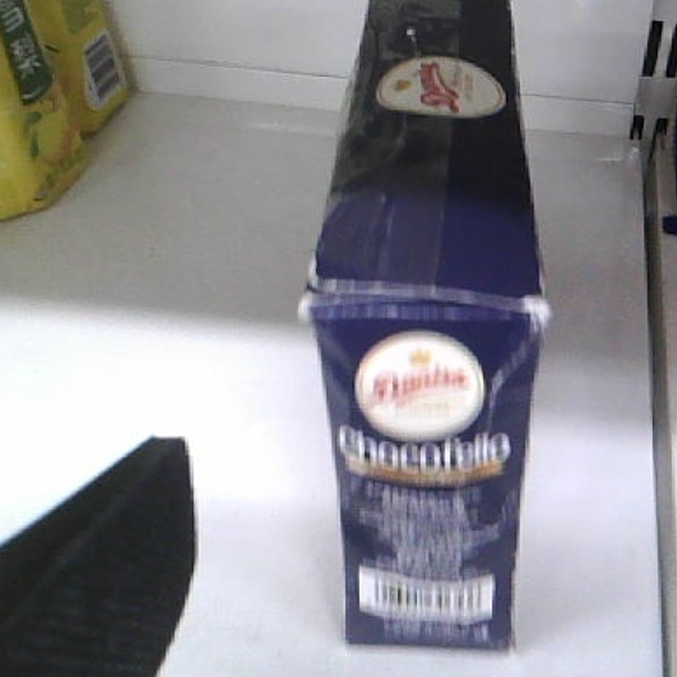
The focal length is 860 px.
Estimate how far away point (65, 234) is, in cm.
36.7
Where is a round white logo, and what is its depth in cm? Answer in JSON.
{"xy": [419, 381], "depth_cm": 15.9}
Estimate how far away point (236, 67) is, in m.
0.453
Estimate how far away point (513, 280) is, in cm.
15.3
